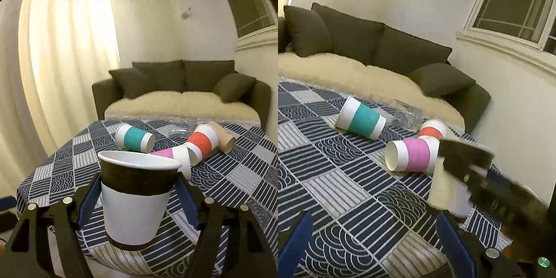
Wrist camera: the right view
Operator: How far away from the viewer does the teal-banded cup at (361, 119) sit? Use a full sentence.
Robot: The teal-banded cup at (361, 119) is at a depth of 37.4 centimetres.
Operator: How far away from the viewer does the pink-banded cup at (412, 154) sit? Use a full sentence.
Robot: The pink-banded cup at (412, 154) is at a depth of 34.3 centimetres.
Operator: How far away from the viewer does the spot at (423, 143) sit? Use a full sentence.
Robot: The spot at (423, 143) is at a depth of 36.4 centimetres.
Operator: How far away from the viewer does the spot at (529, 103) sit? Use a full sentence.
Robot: The spot at (529, 103) is at a depth of 88.8 centimetres.
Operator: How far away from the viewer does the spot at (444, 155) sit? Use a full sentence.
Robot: The spot at (444, 155) is at a depth of 21.6 centimetres.
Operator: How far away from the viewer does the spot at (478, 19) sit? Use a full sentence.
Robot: The spot at (478, 19) is at a depth of 134.5 centimetres.
